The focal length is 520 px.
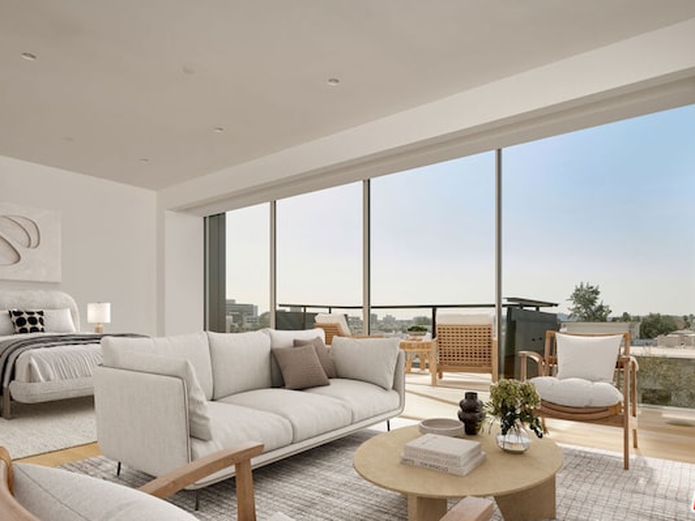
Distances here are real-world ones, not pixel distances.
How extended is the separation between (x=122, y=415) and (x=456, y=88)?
3.64m

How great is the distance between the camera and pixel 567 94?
4018mm

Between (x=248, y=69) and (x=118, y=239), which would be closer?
(x=248, y=69)

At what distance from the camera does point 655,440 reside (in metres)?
3.64

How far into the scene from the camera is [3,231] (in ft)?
20.4

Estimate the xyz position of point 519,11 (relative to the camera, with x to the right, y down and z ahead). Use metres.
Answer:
(1.10, -1.61, 3.35)

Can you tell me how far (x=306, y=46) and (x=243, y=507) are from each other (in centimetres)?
321

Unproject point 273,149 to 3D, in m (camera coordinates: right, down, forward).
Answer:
(-0.89, -1.33, 6.16)

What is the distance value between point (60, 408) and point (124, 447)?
8.24 ft

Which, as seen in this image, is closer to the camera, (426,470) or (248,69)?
(426,470)

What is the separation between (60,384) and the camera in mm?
4203

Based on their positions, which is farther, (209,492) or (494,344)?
(494,344)

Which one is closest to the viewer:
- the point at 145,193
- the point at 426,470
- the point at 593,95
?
the point at 426,470

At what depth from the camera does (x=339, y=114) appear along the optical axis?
5.05m

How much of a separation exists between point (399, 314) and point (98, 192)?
463cm

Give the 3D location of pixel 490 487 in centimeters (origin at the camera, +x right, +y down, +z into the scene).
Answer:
(52, 83, 190)

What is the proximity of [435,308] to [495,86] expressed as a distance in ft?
9.09

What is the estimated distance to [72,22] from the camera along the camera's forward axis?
3.38m

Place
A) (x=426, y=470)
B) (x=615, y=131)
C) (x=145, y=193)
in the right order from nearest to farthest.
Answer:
(x=426, y=470), (x=615, y=131), (x=145, y=193)

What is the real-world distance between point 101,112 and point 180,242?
3.35 meters

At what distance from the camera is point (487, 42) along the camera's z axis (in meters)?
3.74

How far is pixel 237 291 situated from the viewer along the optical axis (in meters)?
8.32

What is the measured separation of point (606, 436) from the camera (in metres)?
3.78
